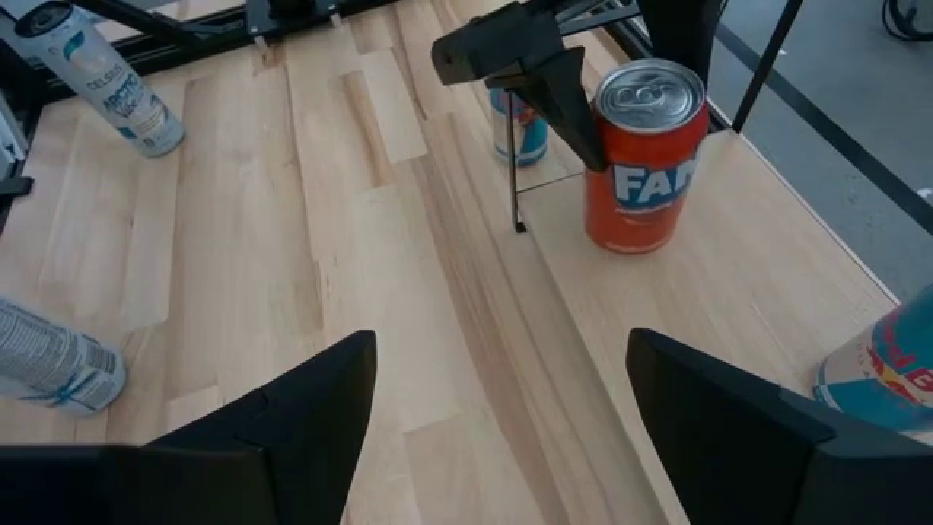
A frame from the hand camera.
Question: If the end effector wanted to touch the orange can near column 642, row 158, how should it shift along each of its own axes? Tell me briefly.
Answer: Approximately 8.5 cm to the right, 2.1 cm up and 16.0 cm forward.

